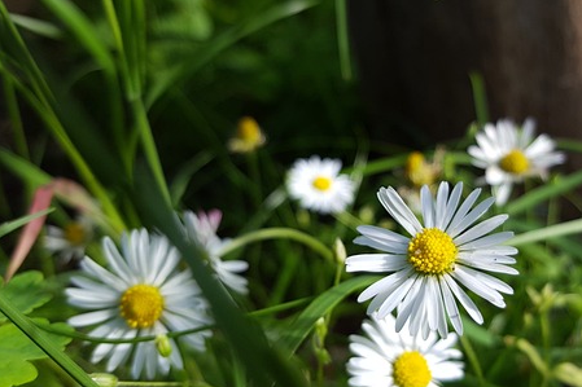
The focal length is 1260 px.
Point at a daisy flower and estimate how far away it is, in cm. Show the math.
Position in the image: (434, 260)
Edges: (358, 297), (511, 232)
Apparent size = √((511 - 358)² + (297 - 232)²) = 166 px
Physical size ≈ 2.4 cm
Depth = focal length · physical size / apparent size = 1260 · 2.4 / 166 = 18.2 cm
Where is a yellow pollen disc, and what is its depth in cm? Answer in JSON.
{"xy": [432, 251], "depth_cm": 18.4}
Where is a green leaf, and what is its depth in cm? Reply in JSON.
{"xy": [223, 44], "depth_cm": 26.3}
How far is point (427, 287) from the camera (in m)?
0.18
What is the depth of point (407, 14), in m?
0.32
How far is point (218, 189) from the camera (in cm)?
35.0
